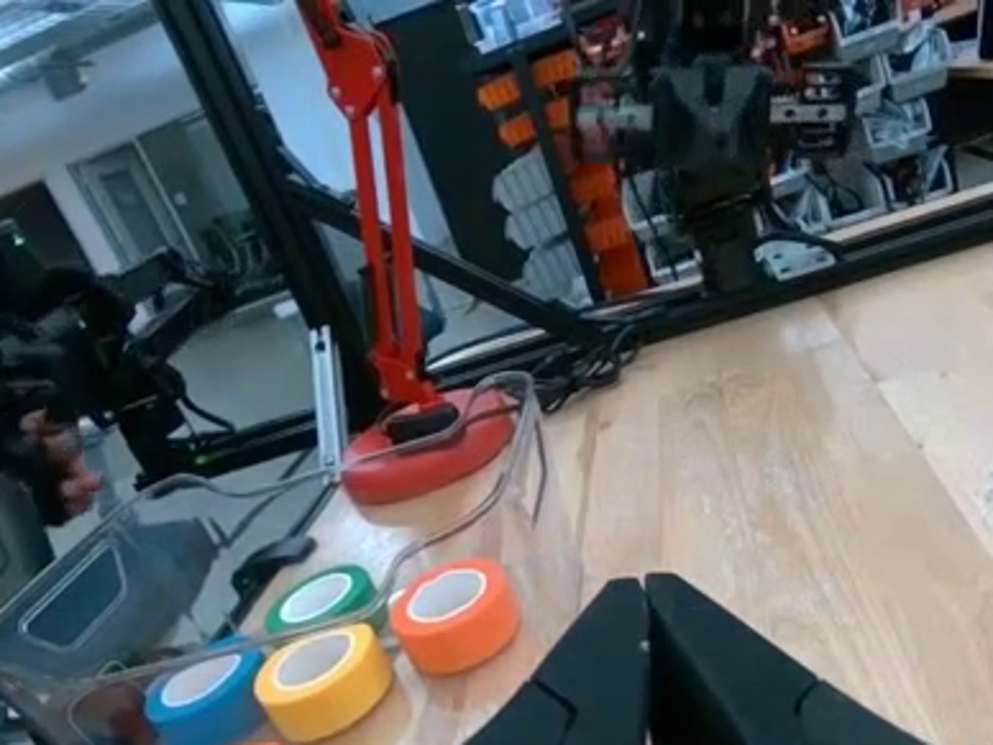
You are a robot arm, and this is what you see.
Q: If someone accidentally deleted half the image and the green roll near x=336, y=590 survived, which half went, right or left?
A: Right.
Q: I want a half-size crop that excludes the yellow tape roll near x=326, y=677. Which half do I discard, right or left?
A: Left.
